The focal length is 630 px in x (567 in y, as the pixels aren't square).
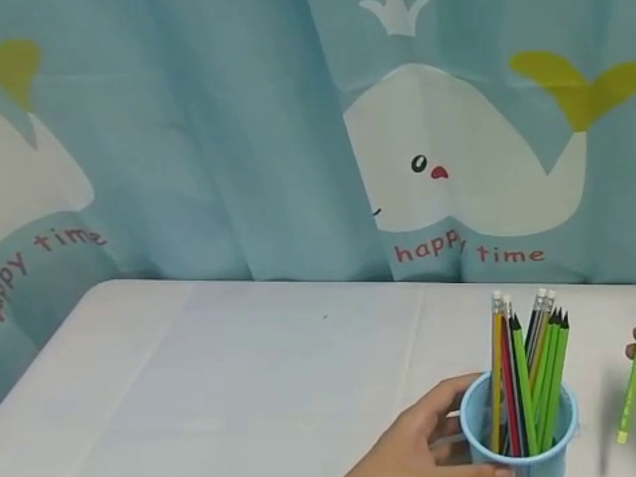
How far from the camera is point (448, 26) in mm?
482

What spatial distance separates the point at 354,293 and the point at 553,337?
0.290m

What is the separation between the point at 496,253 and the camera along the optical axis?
65.0 cm

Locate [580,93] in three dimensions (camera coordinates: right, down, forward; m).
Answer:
(0.203, -0.130, 0.468)

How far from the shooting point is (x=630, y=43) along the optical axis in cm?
42.0

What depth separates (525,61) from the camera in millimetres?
469

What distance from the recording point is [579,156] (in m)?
0.520

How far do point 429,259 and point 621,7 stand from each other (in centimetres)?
37.0

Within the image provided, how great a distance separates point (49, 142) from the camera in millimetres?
695

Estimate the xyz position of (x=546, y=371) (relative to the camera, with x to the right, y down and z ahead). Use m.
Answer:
(0.174, 0.119, 0.476)

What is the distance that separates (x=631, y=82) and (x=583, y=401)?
0.328 m

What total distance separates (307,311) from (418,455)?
0.918 ft

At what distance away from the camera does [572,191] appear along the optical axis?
0.557 metres

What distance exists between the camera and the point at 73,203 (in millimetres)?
750

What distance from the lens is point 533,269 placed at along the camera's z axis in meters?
0.659

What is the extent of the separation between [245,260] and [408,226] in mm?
195

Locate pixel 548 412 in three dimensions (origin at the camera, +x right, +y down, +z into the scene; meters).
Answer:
(0.177, 0.155, 0.481)
